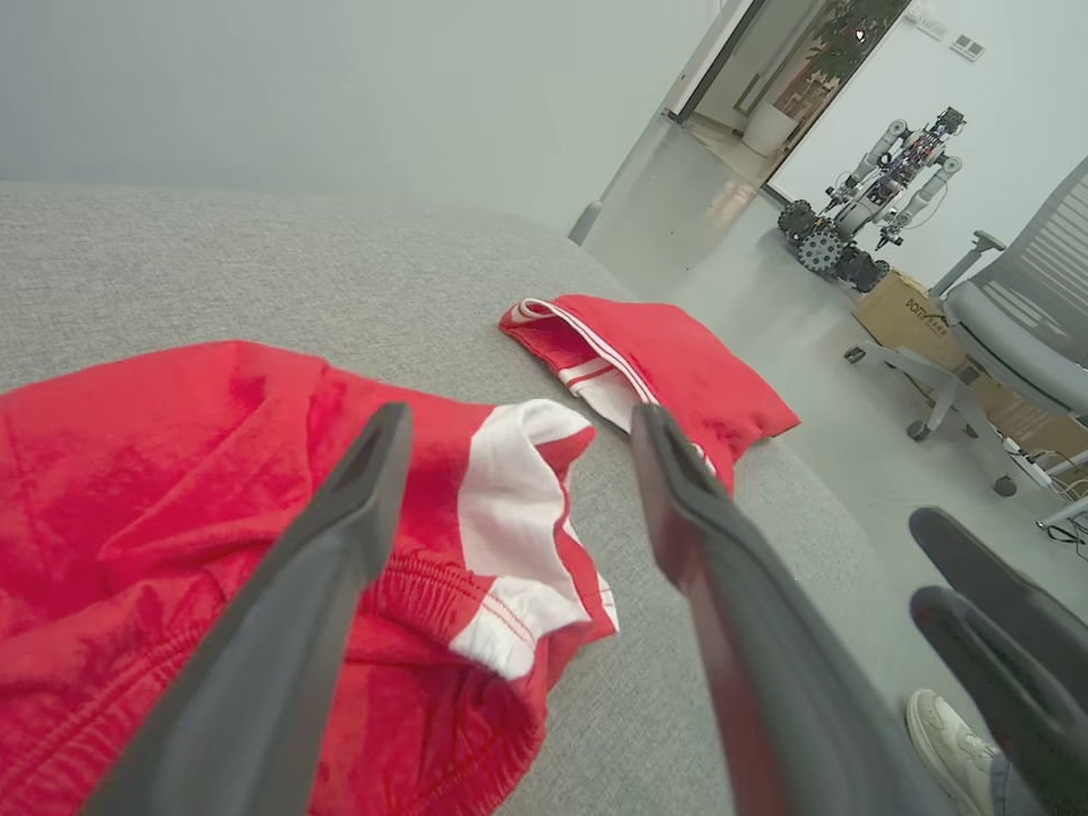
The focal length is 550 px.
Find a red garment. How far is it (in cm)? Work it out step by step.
Pixel: (632, 353)
Edges: (557, 299), (750, 444)
Span in pixels = √((750 − 557)² + (444 − 299)²) = 241 px
Real span ≈ 16.9 cm
Depth = focal length × real span / span in pixels = 550 × 16.9 / 241 = 38.6 cm
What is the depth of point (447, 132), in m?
0.777
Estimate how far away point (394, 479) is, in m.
0.092
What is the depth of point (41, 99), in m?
0.470
